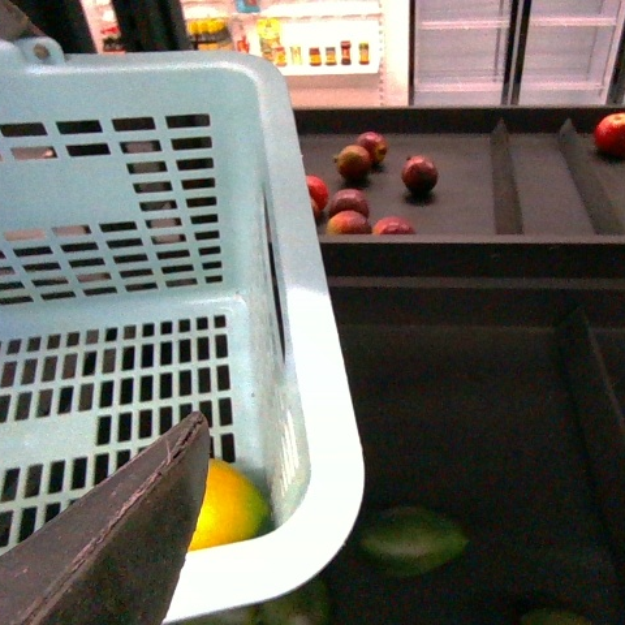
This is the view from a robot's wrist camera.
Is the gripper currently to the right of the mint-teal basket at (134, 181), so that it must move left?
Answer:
Yes.
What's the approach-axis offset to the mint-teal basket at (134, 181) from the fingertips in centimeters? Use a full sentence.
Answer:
Looking down the gripper's axis, the fingertips are behind the mint-teal basket at (134, 181) by 26.0 cm.
